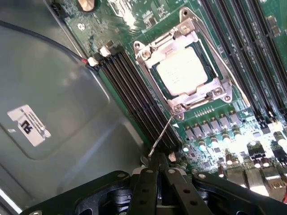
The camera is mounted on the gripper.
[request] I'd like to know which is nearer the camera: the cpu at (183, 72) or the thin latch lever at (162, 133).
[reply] the cpu
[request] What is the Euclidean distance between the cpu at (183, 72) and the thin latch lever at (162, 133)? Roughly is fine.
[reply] approximately 8 cm
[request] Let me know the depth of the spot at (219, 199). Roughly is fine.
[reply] approximately 9 cm
